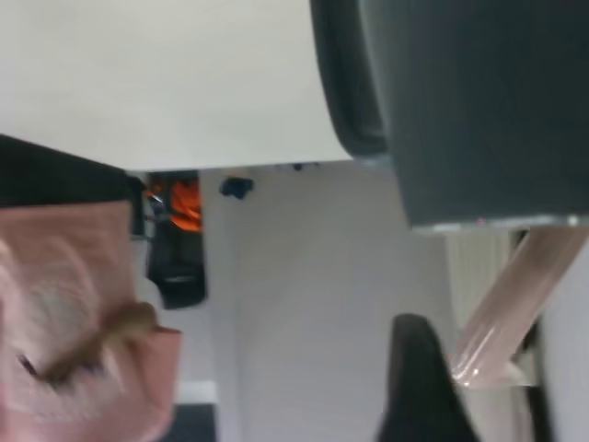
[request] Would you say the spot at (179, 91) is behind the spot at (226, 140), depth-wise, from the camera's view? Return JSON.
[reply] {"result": false}
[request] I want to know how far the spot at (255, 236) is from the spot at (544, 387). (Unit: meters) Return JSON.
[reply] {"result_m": 0.768}
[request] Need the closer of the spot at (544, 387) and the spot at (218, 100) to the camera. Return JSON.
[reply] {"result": "spot at (218, 100)"}
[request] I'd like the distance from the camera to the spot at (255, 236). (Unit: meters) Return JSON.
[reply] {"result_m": 1.501}
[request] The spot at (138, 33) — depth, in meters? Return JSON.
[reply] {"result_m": 0.304}
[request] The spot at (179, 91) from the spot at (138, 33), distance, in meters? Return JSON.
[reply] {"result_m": 0.098}
